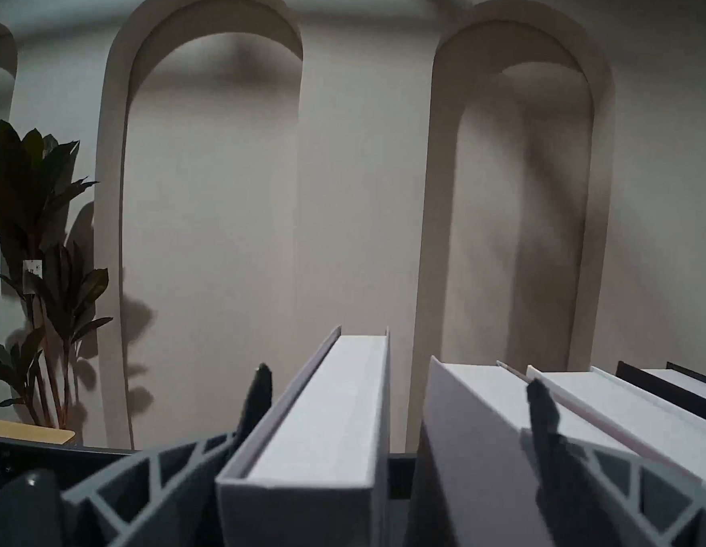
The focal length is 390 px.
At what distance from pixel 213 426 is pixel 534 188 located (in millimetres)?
1829

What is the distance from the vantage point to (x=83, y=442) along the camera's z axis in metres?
1.57

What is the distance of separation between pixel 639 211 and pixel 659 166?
0.736ft

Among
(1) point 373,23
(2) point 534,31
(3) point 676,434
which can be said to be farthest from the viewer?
(2) point 534,31

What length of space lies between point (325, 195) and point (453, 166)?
59.1 cm

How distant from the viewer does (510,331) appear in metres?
1.72

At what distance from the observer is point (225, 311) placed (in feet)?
5.69

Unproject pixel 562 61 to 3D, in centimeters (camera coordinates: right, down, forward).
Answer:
(93.0, -98.7, 166.3)

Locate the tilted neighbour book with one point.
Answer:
[470,480]

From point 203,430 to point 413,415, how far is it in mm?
983

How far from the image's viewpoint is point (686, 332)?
1.52 metres

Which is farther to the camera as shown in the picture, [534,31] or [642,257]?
[534,31]

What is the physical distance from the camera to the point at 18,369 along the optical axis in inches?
52.28

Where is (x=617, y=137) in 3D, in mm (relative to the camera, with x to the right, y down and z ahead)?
(1084, -590, 1489)

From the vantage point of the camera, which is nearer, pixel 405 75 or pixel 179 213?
pixel 405 75

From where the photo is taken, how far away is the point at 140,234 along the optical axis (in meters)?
1.73

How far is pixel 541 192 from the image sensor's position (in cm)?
169.3

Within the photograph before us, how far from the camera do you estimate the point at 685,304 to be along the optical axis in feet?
4.97
